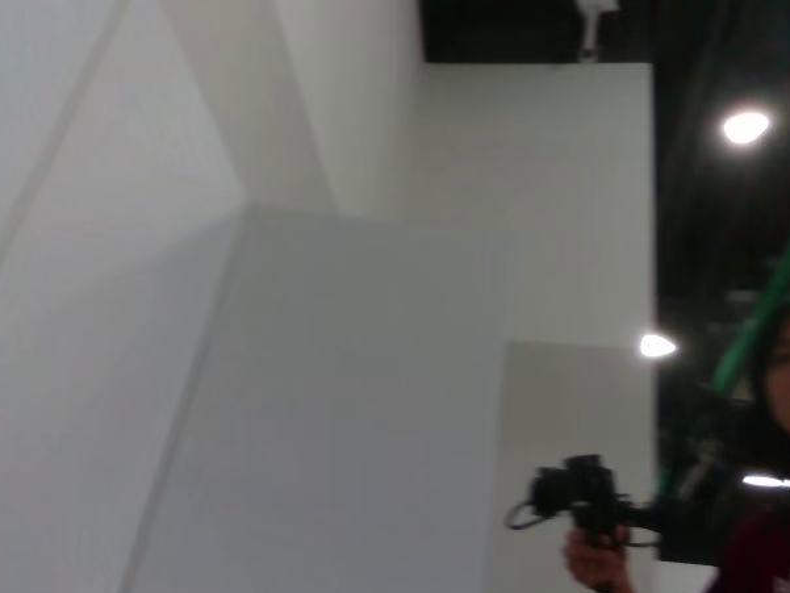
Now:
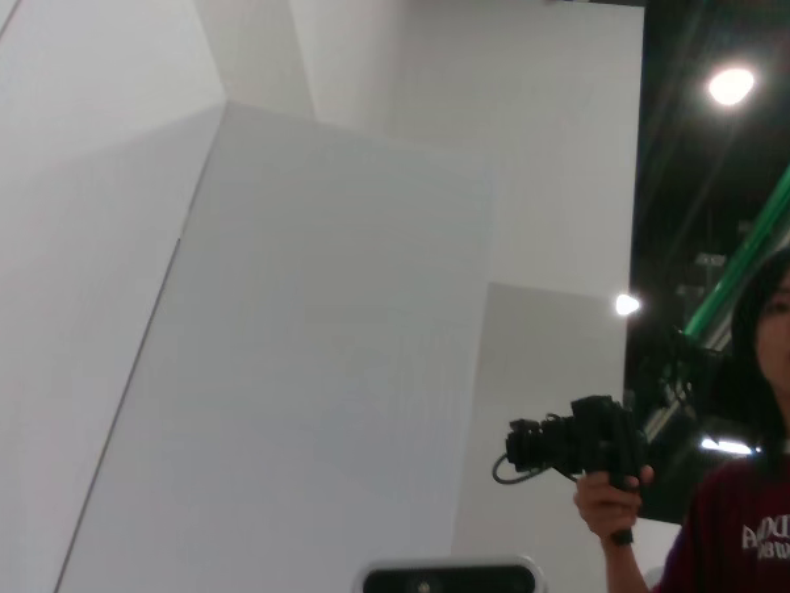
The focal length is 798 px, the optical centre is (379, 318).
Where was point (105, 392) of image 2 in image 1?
[139, 491]
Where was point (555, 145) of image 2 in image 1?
[569, 203]
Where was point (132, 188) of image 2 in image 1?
[158, 297]
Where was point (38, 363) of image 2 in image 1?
[76, 473]
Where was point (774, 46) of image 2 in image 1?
[785, 86]
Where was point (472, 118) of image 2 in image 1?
[486, 182]
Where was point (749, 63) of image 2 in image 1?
[762, 106]
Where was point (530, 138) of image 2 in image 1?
[544, 198]
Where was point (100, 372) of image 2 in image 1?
[134, 473]
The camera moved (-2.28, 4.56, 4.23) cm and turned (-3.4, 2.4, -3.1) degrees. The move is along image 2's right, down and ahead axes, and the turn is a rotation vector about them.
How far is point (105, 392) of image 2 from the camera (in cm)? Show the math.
Same point in image 1: (139, 491)
Lens distortion: small
With the camera's turn undone = (139, 491) rotated by (3.4, -2.4, 3.1) degrees = (97, 430)
Parallax in y = 430 - 392 = 38 px
Pixels from centre = 430 - 318 = 112 px
Depth = (focal length * move down - pixels from centre * move ahead) / parallax = (798 * 4.56 - 112 * 4.23) / 38 = (3638.88 - 473.76) / 38 = 3165.12 / 38 = 83.3 cm
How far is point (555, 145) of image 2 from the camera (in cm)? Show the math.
Same point in image 1: (569, 203)
Lens distortion: small
With the camera's turn undone = (569, 203) rotated by (3.4, -2.4, 3.1) degrees = (543, 165)
Parallax in y = 165 - 145 = 20 px
Pixels from centre = 165 - 318 = -153 px
Depth = (focal length * move down - pixels from centre * move ahead) / parallax = (798 * 4.56 - (-153) * 4.23) / 20 = (3638.88 - (-647.19)) / 20 = 4286.07 / 20 = 214.3 cm
